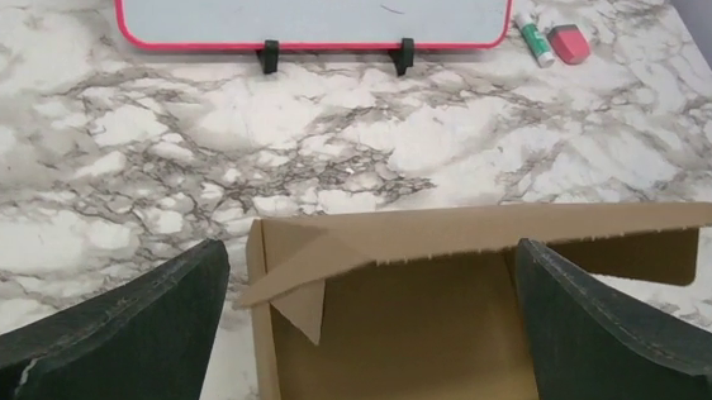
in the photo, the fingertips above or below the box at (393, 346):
Above.
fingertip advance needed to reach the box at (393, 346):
11.1 cm.
